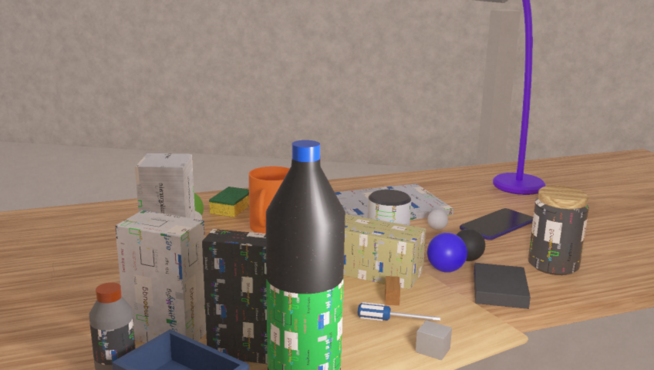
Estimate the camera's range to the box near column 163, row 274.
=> About 86.1 cm
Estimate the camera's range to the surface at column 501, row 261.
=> About 117.7 cm
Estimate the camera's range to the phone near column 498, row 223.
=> About 132.6 cm
